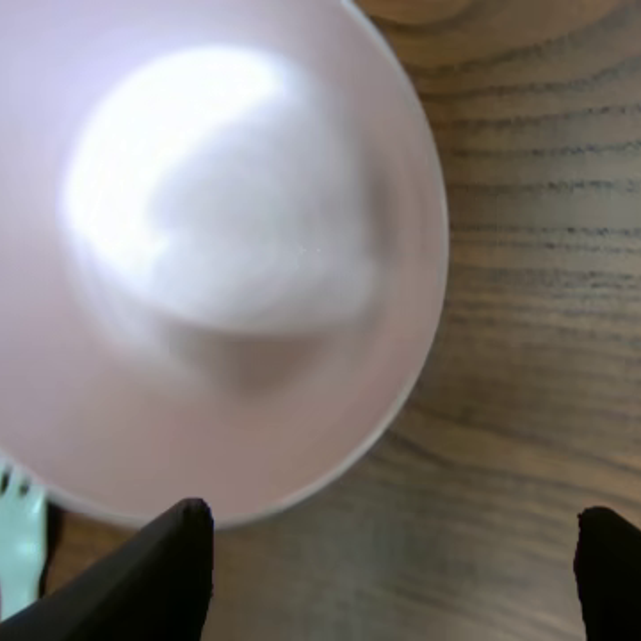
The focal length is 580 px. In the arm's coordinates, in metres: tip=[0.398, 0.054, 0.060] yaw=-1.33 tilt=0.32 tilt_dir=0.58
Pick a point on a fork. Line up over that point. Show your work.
Fork: at (8, 508)
Spot straight below the gripper: (422, 408)
Gap right in the picture ≈ -0.122 m
Gap up in the picture ≈ -0.033 m
Picture right, in the arm's axes = (cos(yaw), sin(yaw)) = (cos(-1.33), sin(-1.33)) = (0.238, -0.971)
Picture up, in the arm's axes = (-sin(yaw), cos(yaw)) = (0.971, 0.238)
Move = gap right × picture right + gap up × picture up = -0.122 × (0.238, -0.971) + (-0.033) × (0.971, 0.238) = (-0.061, 0.111) m
Goal = tip + move = (0.398, 0.054) + (-0.061, 0.111) = (0.337, 0.165) m
Length of the move = √((-0.061)² + 0.111²) = 0.127 m
Already lined up (within 0.02 m)? 0.127 ≥ 0.02, so no
